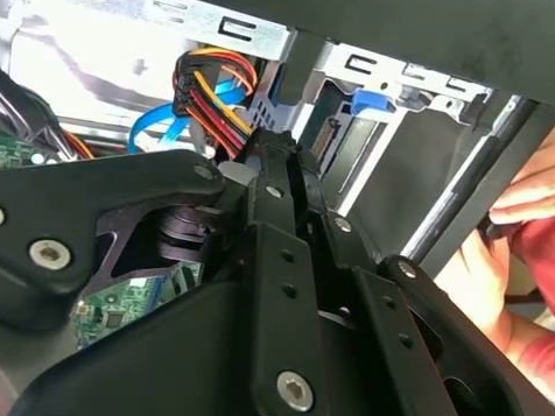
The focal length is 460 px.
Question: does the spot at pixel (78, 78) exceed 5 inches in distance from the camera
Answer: Yes

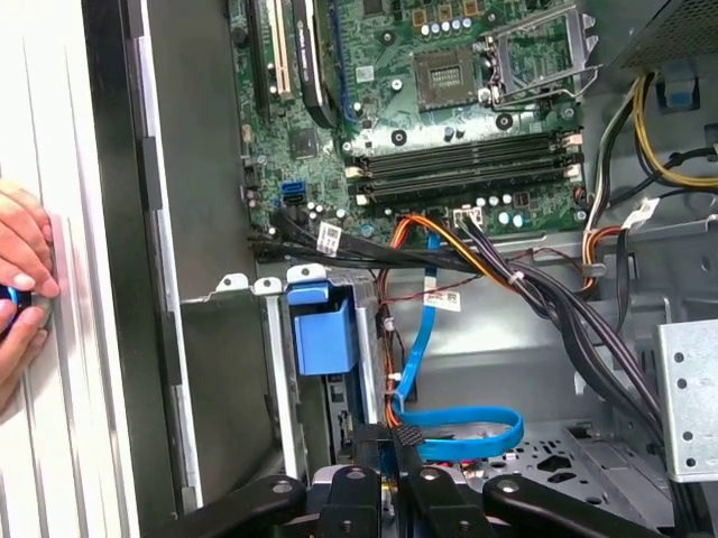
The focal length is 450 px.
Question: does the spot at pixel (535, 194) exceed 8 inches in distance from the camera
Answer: Yes

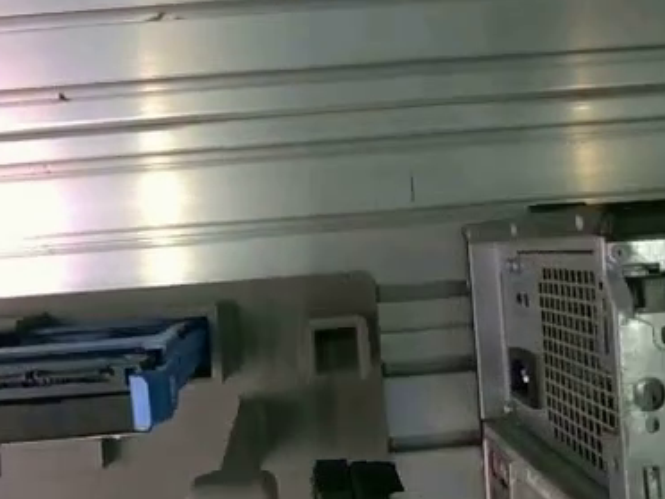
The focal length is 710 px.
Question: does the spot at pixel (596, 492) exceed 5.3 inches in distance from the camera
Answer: Yes

